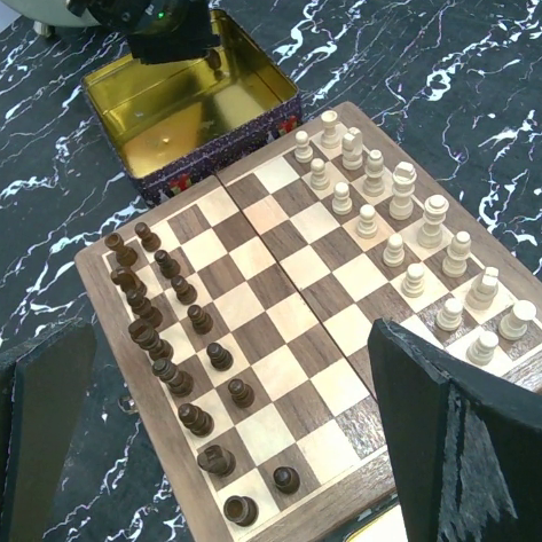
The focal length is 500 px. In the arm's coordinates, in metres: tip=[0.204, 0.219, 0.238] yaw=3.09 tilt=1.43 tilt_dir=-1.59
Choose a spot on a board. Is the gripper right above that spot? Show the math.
Board: at (308, 426)
Where the gripper would land: (306, 458)
Error right in the picture ≈ 0.003 m
Error up in the picture ≈ 0.019 m
Picture right, in the arm's axes = (cos(yaw), sin(yaw)) = (cos(3.09), sin(3.09)) = (-0.999, 0.052)
Picture up, in the arm's axes = (-sin(yaw), cos(yaw)) = (-0.052, -0.999)
Move = error right × picture right + error up × picture up = 0.003 × (-0.999, 0.052) + 0.019 × (-0.052, -0.999) = (-0.004, -0.019) m
New position = tip + move = (0.204, 0.219) + (-0.004, -0.019) = (0.200, 0.200) m
Length of the move = √((-0.004)² + (-0.019)²) = 0.019 m
Lined up (within 0.02 m)? 0.019 < 0.02, so yes
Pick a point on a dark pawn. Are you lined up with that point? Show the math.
Dark pawn: at (284, 473)
Where the gripper would land: (306, 458)
Error right in the picture ≈ -0.010 m
Error up in the picture ≈ -0.013 m
Picture right, in the arm's axes = (cos(yaw), sin(yaw)) = (cos(3.09), sin(3.09)) = (-0.999, 0.052)
Picture up, in the arm's axes = (-sin(yaw), cos(yaw)) = (-0.052, -0.999)
Move = error right × picture right + error up × picture up = -0.010 × (-0.999, 0.052) + (-0.013) × (-0.052, -0.999) = (0.011, 0.012) m
New position = tip + move = (0.204, 0.219) + (0.011, 0.012) = (0.215, 0.231) m
Length of the move = √(0.011² + 0.012²) = 0.016 m
Lined up (within 0.02 m)? 0.016 < 0.02, so yes
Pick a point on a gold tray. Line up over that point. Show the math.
Gold tray: at (170, 105)
Where the gripper would land: (306, 458)
Error right in the picture ≈ -0.119 m
Error up in the picture ≈ 0.360 m
Picture right, in the arm's axes = (cos(yaw), sin(yaw)) = (cos(3.09), sin(3.09)) = (-0.999, 0.052)
Picture up, in the arm's axes = (-sin(yaw), cos(yaw)) = (-0.052, -0.999)
Move = error right × picture right + error up × picture up = -0.119 × (-0.999, 0.052) + 0.360 × (-0.052, -0.999) = (0.100, -0.366) m
New position = tip + move = (0.204, 0.219) + (0.100, -0.366) = (0.304, -0.147) m
Length of the move = √(0.100² + (-0.366)²) = 0.379 m
Lined up before the move (within 0.02 m)? 0.379 ≥ 0.02, so no
